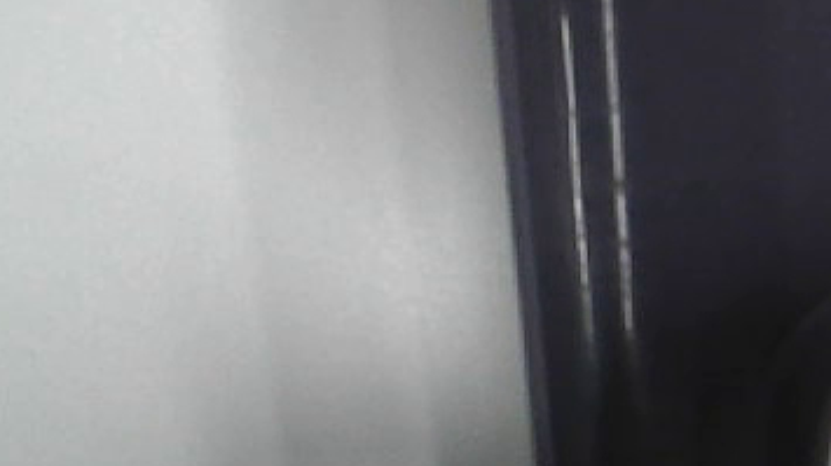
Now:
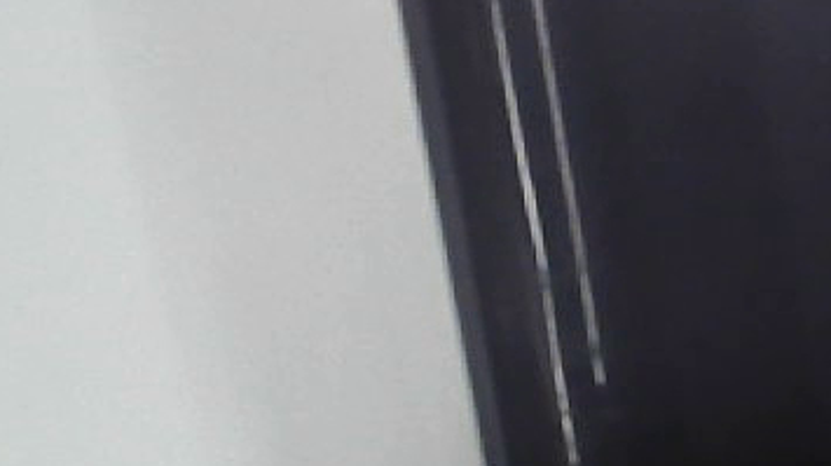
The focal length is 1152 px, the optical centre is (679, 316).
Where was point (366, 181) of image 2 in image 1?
out of view
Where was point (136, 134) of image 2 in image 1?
out of view
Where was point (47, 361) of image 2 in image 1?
out of view
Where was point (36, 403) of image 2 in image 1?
out of view
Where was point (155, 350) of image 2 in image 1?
out of view
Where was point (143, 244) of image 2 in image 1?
out of view
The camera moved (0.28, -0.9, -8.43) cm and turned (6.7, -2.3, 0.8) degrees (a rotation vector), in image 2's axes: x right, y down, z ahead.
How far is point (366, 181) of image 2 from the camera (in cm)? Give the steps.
Match in image 1: out of view, so can't triangulate
Depth ≈ 22.2 cm
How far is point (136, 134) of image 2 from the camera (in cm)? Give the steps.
Match in image 1: out of view, so can't triangulate
Depth ≈ 21.9 cm
